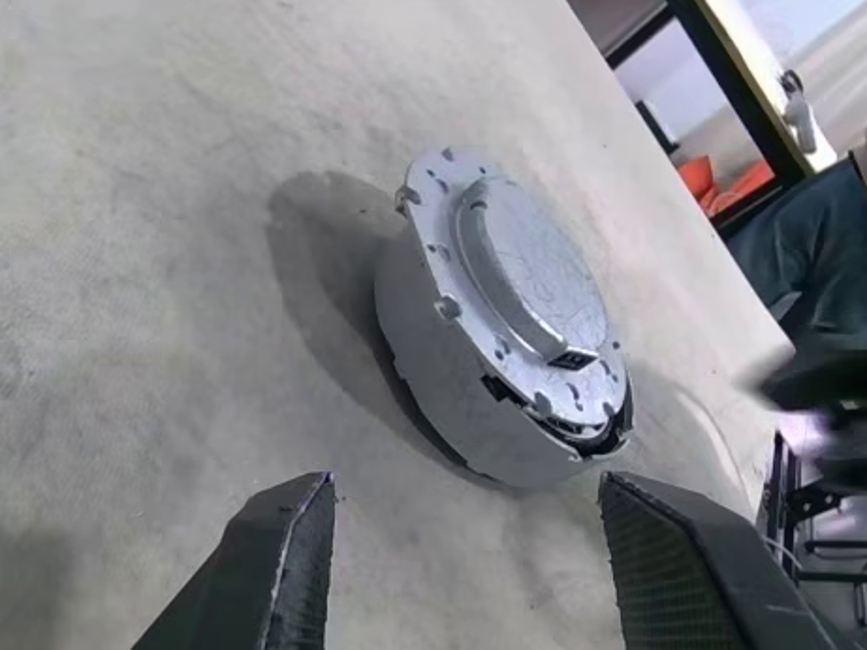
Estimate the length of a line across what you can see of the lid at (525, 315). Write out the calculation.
Physical size: about 9.1 cm
Edges: (424, 155), (599, 432)
Apparent size = sqrt((599 - 424)^2 + (432 - 155)^2) = 328 px
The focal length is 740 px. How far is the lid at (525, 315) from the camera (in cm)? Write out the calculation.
Depth = focal length * physical size / apparent size = 740 * 9.1 / 328 = 20.5 cm
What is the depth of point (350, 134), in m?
0.228
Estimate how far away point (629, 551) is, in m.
0.110
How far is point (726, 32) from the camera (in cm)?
128.8
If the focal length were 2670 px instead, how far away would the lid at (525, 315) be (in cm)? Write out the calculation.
Depth = focal length * physical size / apparent size = 2670 * 9.1 / 328 = 74.1 cm
